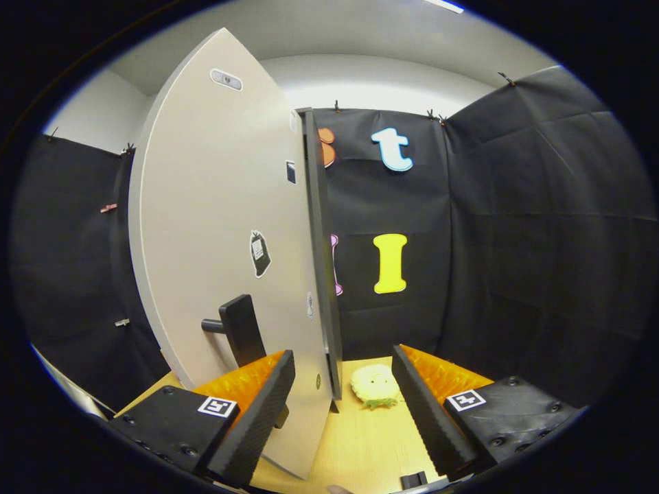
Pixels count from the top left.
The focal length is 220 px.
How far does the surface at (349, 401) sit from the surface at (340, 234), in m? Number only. 0.754
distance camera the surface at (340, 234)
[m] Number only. 0.976
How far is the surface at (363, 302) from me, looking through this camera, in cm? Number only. 100.9
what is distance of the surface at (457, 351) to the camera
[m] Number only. 0.900
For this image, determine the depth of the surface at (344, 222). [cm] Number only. 97.2
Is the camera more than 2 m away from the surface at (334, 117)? nope
